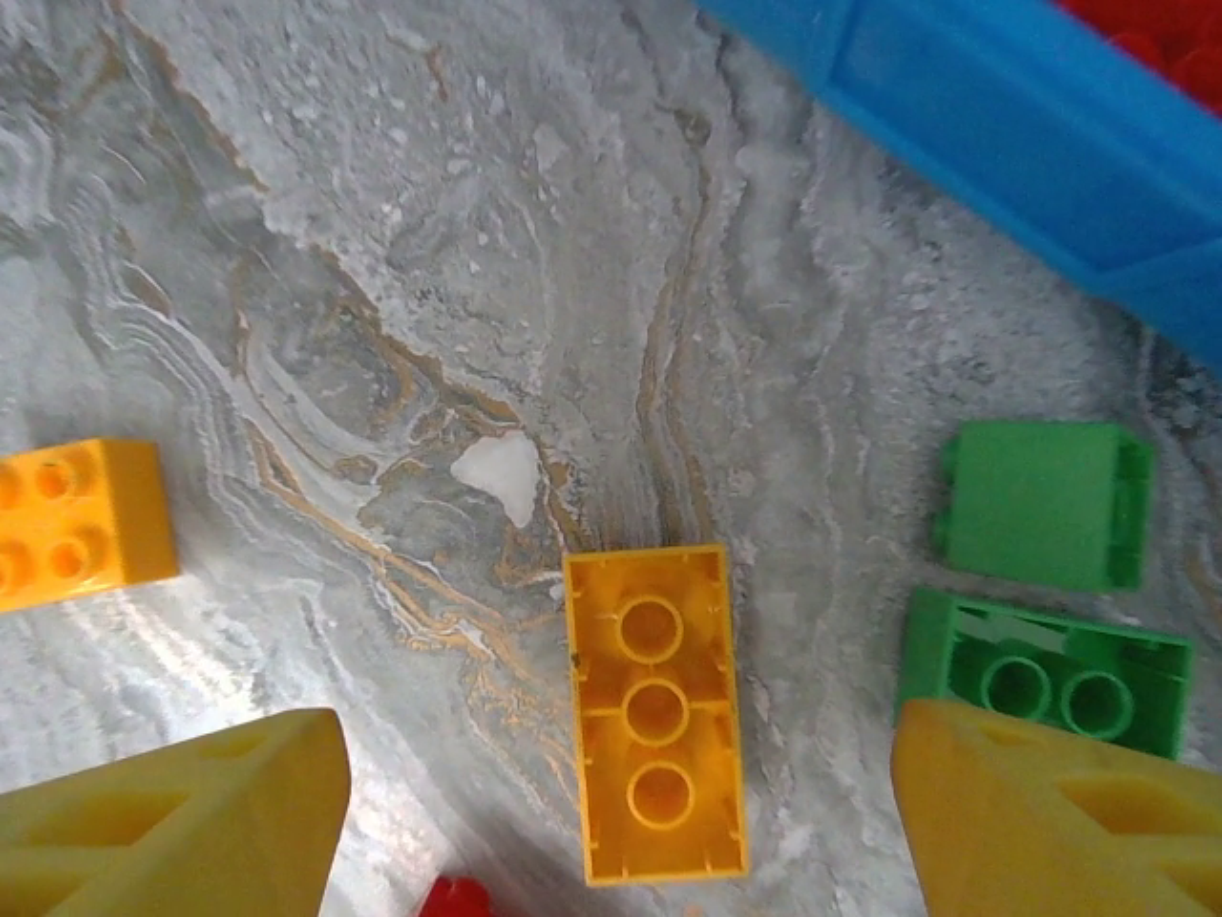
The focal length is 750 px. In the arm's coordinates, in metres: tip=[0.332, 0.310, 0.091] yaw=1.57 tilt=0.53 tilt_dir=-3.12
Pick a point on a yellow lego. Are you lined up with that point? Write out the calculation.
Yellow lego: at (655, 702)
Going straight down, the gripper lands at: (624, 665)
Error right in the picture ≈ 0.006 m
Error up in the picture ≈ -0.008 m
Picture right, in the arm's axes = (cos(yaw), sin(yaw)) = (cos(1.57), sin(1.57)) = (0.001, 1.000)
Picture up, in the arm's axes = (-sin(yaw), cos(yaw)) = (-1.000, 0.001)
Move = error right × picture right + error up × picture up = 0.006 × (0.001, 1.000) + (-0.008) × (-1.000, 0.001) = (0.008, 0.006) m
Goal = tip + move = (0.332, 0.310) + (0.008, 0.006) = (0.340, 0.316) m
Distance to move = √(0.008² + 0.006²) = 0.010 m
Lined up (within 0.02 m)? 0.010 < 0.02, so yes
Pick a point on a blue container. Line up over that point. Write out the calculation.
Blue container: at (1051, 132)
Going straight down, the gripper lands at: (624, 665)
Error right in the picture ≈ 0.072 m
Error up in the picture ≈ 0.089 m
Picture right, in the arm's axes = (cos(yaw), sin(yaw)) = (cos(1.57), sin(1.57)) = (0.001, 1.000)
Picture up, in the arm's axes = (-sin(yaw), cos(yaw)) = (-1.000, 0.001)
Move = error right × picture right + error up × picture up = 0.072 × (0.001, 1.000) + 0.089 × (-1.000, 0.001) = (-0.089, 0.072) m
Goal = tip + move = (0.332, 0.310) + (-0.089, 0.072) = (0.243, 0.382) m
Distance to move = √((-0.089)² + 0.072²) = 0.114 m
Already lined up (within 0.02 m)? 0.114 ≥ 0.02, so no
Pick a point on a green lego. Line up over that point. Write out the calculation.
Green lego: at (1051, 497)
Going straight down, the gripper lands at: (624, 665)
Error right in the picture ≈ 0.083 m
Error up in the picture ≈ 0.030 m
Picture right, in the arm's axes = (cos(yaw), sin(yaw)) = (cos(1.57), sin(1.57)) = (0.001, 1.000)
Picture up, in the arm's axes = (-sin(yaw), cos(yaw)) = (-1.000, 0.001)
Move = error right × picture right + error up × picture up = 0.083 × (0.001, 1.000) + 0.030 × (-1.000, 0.001) = (-0.030, 0.083) m
Goal = tip + move = (0.332, 0.310) + (-0.030, 0.083) = (0.302, 0.393) m
Distance to move = √((-0.030)² + 0.083²) = 0.088 m
Already lined up (within 0.02 m)? 0.088 ≥ 0.02, so no
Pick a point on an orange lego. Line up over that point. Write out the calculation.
Orange lego: at (83, 505)
Going straight down, the gripper lands at: (624, 665)
Error right in the picture ≈ -0.110 m
Error up in the picture ≈ 0.033 m
Picture right, in the arm's axes = (cos(yaw), sin(yaw)) = (cos(1.57), sin(1.57)) = (0.001, 1.000)
Picture up, in the arm's axes = (-sin(yaw), cos(yaw)) = (-1.000, 0.001)
Move = error right × picture right + error up × picture up = -0.110 × (0.001, 1.000) + 0.033 × (-1.000, 0.001) = (-0.033, -0.110) m
Goal = tip + move = (0.332, 0.310) + (-0.033, -0.110) = (0.299, 0.200) m
Distance to move = √((-0.033)² + (-0.110)²) = 0.115 m
Already lined up (within 0.02 m)? 0.115 ≥ 0.02, so no
